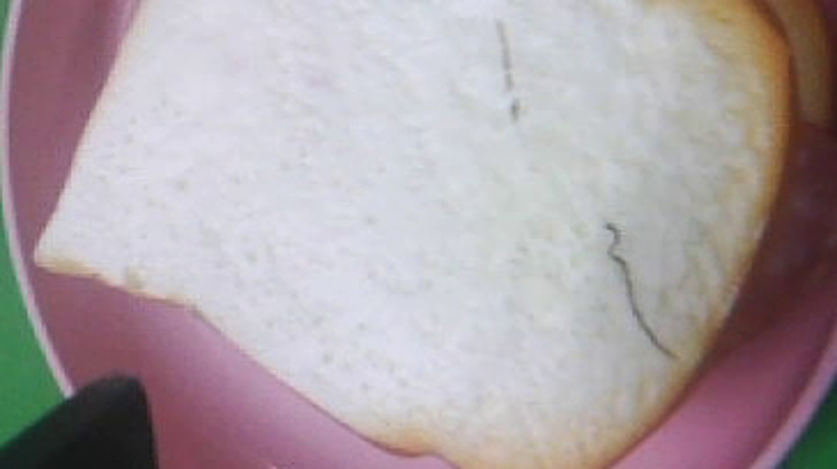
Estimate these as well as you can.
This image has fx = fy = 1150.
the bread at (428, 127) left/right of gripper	Left
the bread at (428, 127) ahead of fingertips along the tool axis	92 mm
